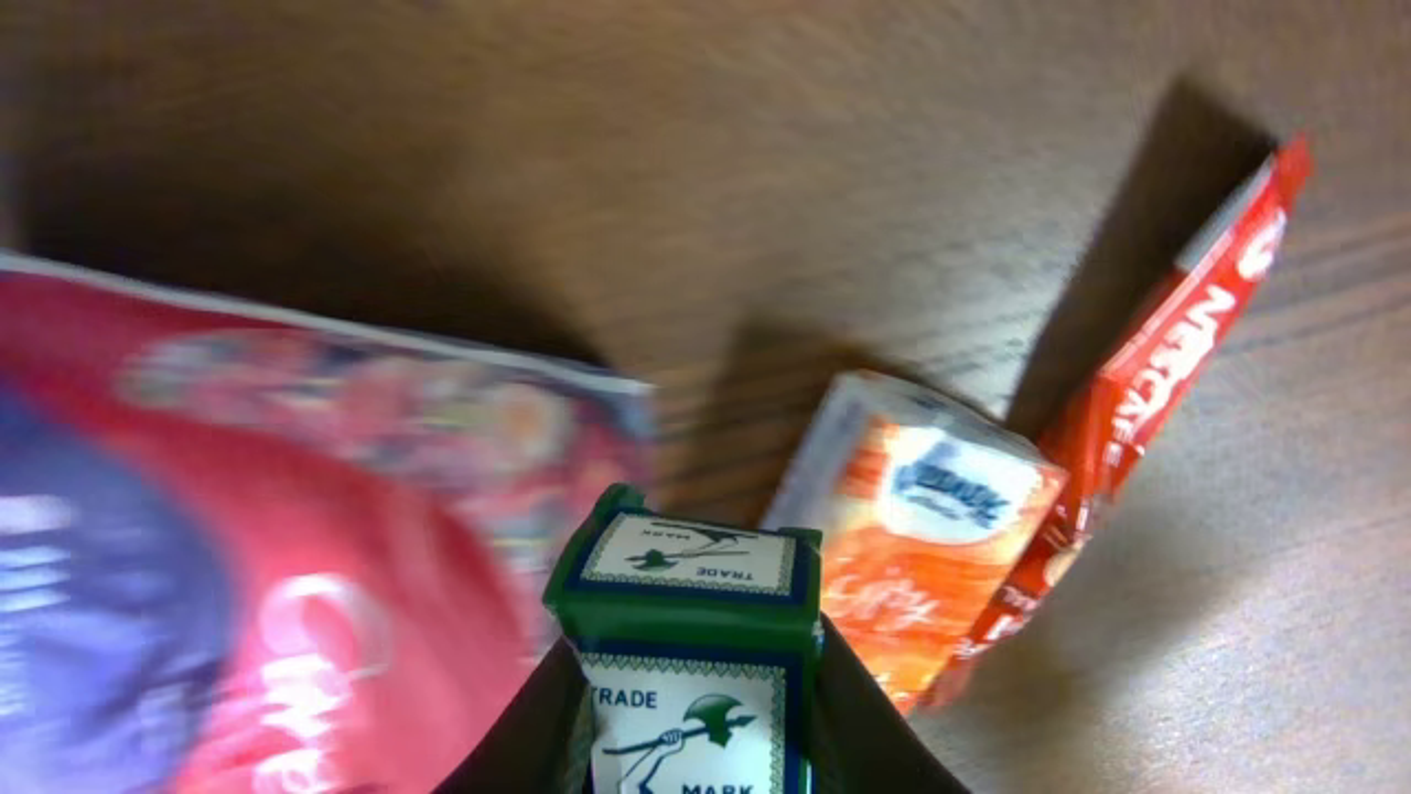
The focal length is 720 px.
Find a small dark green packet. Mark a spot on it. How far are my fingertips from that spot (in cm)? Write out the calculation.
Where the fingertips would meet: at (700, 652), depth: about 9.5 cm
Small dark green packet: at (677, 596), depth: about 7.3 cm
Ahead = object depth - fingertip depth = 7.3 - 9.5 = -2.2 cm
Right of the fingertips: about -0.2 cm
Down from the fingertips: about -1.3 cm
Distance = sqrt(ahead^2 + right^2 + down^2) = sqrt((-2.2)^2 + (-0.2)^2 + (-1.3)^2) = 2.6 cm
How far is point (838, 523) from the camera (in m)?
0.15
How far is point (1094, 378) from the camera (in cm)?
17.3
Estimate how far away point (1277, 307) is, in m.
0.18
